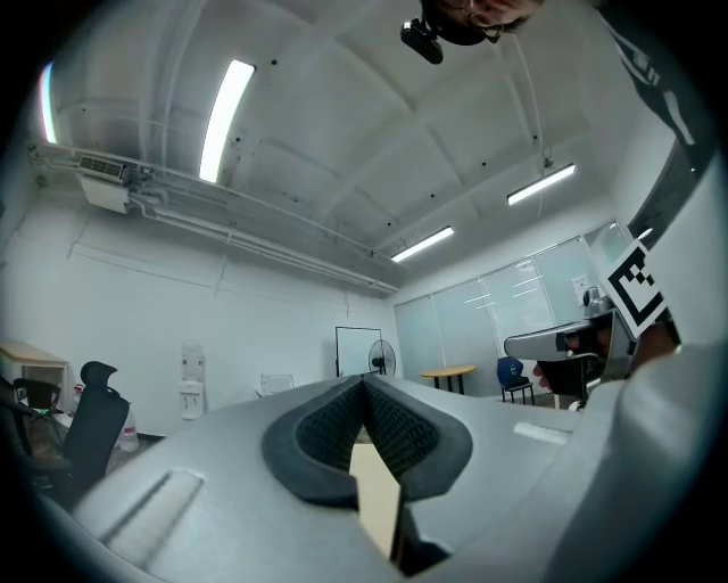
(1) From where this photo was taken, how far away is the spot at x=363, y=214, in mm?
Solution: 3233
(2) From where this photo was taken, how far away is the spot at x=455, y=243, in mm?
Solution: 3579
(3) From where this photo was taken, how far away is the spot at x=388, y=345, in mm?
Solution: 3325
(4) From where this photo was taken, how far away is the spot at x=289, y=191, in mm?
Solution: 2515
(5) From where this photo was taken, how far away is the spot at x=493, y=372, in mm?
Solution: 2503
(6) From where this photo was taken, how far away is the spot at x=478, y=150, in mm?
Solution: 1944
